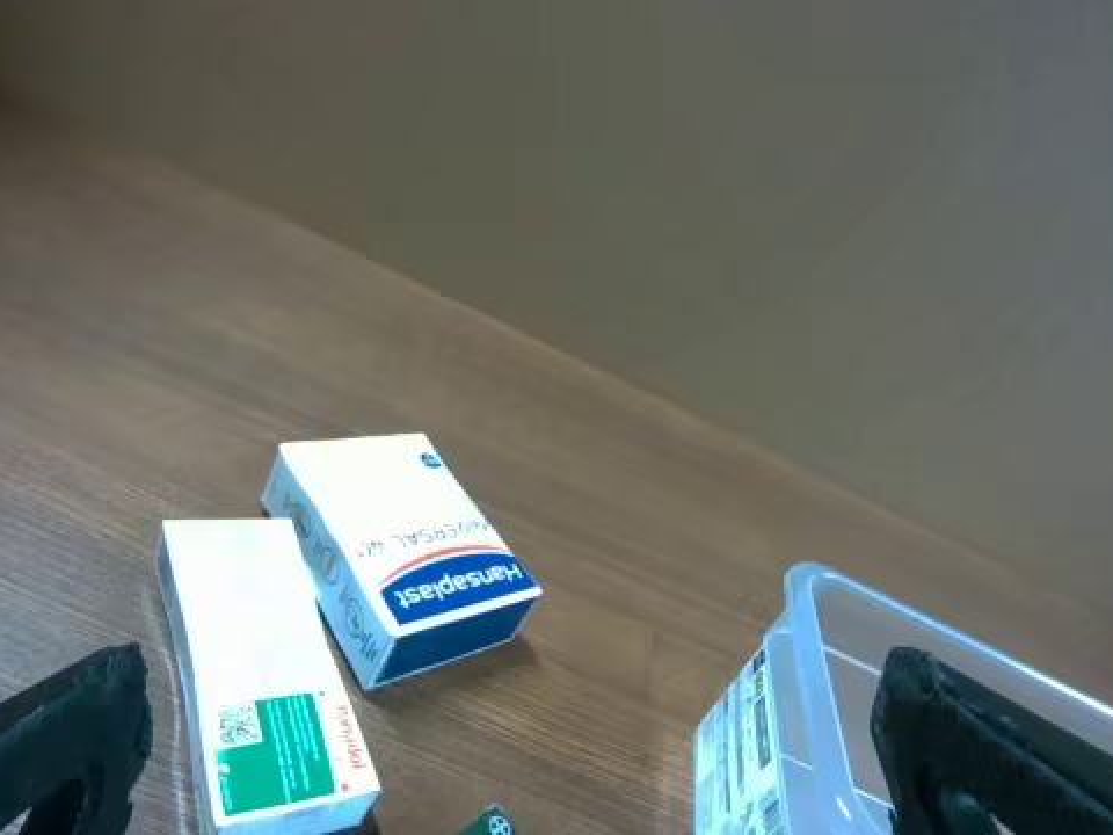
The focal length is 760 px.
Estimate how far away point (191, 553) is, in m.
0.275
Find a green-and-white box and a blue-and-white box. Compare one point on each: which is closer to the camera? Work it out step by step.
Green-and-white box: pixel (279, 761), depth ≈ 22.7 cm
Blue-and-white box: pixel (430, 592), depth ≈ 29.2 cm
Comparison: 22.7 < 29.2
Answer: green-and-white box
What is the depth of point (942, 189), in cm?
51.7
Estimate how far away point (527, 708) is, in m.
0.319
